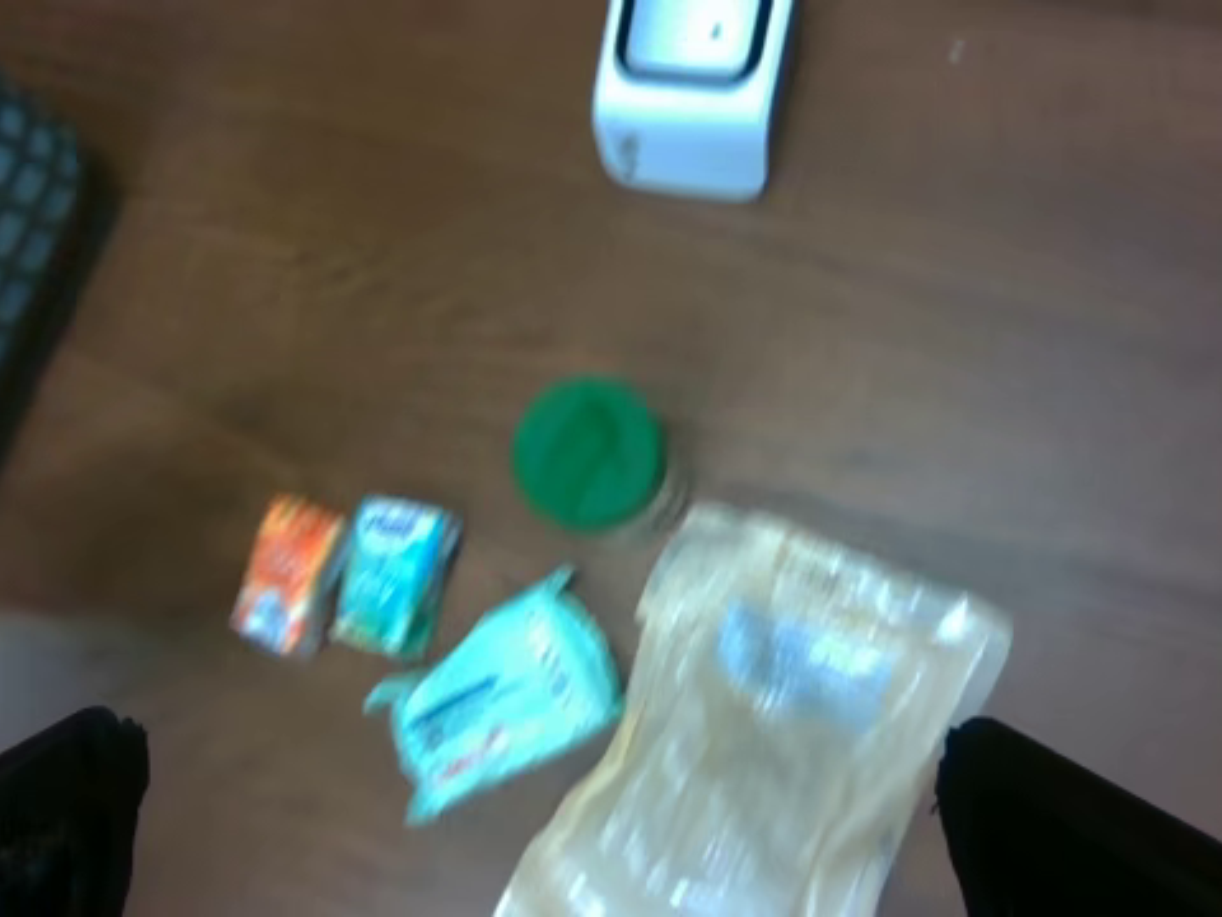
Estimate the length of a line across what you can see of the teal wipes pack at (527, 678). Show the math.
Physical size ≈ 11.4 cm
Edge pixels: (398, 745), (603, 639)
Apparent size = √((603 - 398)² + (745 - 639)²) = 231 px
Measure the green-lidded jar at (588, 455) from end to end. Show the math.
Physical size ≈ 6.8 cm
Edge pixels: (512, 455), (670, 455)
Apparent size = 670 - 512 = 158 px
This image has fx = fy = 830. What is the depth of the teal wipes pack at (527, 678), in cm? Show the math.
Depth = focal length × physical size / apparent size = 830 × 11.4 / 231 = 41.0 cm
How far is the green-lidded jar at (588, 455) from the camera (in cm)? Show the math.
Depth = focal length × physical size / apparent size = 830 × 6.8 / 158 = 35.7 cm
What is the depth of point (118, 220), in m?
0.580
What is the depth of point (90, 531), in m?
0.532
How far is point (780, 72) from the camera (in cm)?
39.4
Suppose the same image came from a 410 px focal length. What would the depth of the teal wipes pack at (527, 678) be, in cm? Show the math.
Depth = focal length × physical size / apparent size = 410 × 11.4 / 231 = 20.2 cm
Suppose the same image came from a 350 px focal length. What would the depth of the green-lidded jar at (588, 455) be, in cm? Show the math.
Depth = focal length × physical size / apparent size = 350 × 6.8 / 158 = 15.1 cm
